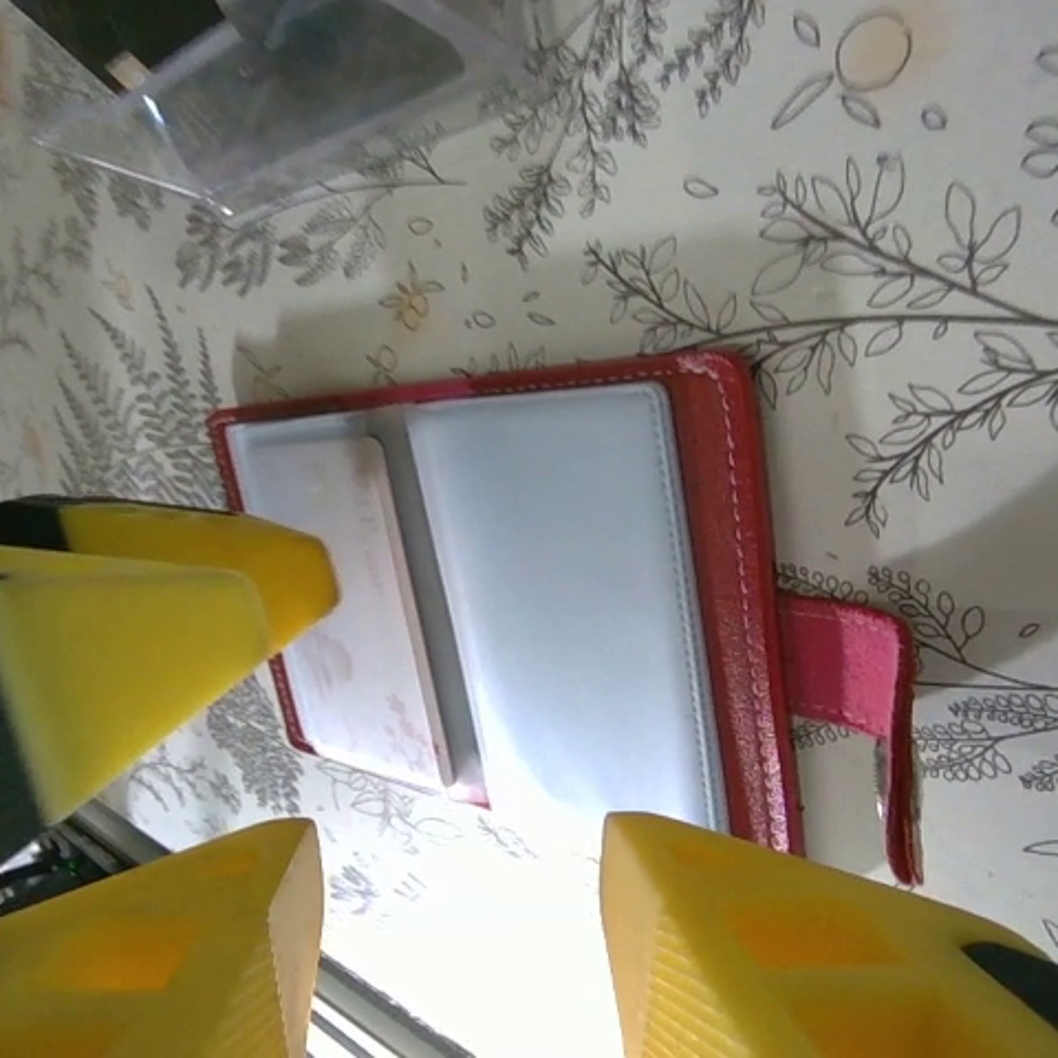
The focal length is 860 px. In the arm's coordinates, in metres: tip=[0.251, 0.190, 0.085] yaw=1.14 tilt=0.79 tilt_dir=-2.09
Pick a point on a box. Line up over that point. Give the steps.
Box: pixel (289, 91)
Where the gripper would land: (757, 638)
Gap right in the picture ≈ -0.091 m
Gap up in the picture ≈ 0.085 m
Picture right, in the arm's axes = (cos(yaw), sin(yaw)) = (cos(1.14), sin(1.14)) = (0.418, 0.909)
Picture up, in the arm's axes = (-sin(yaw), cos(yaw)) = (-0.909, 0.418)
Move = gap right * picture right + gap up * picture up = -0.091 * (0.418, 0.909) + 0.085 * (-0.909, 0.418) = (-0.115, -0.047) m
New position = tip + move = (0.251, 0.190) + (-0.115, -0.047) = (0.136, 0.143) m
Distance to move = sqrt((-0.115)^2 + (-0.047)^2) = 0.124 m
Lined up before the move (within 0.02 m)? 0.124 >= 0.02, so no
